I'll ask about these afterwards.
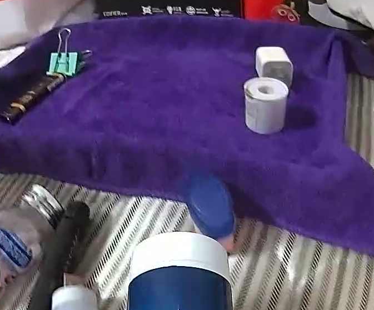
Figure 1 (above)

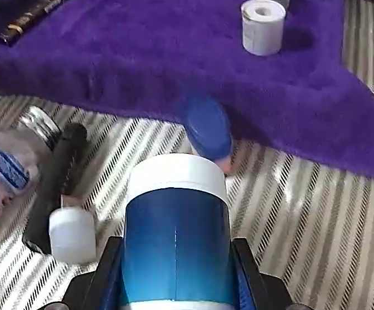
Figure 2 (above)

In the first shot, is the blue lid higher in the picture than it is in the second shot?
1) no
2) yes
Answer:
1
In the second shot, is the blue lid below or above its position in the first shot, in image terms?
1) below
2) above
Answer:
2
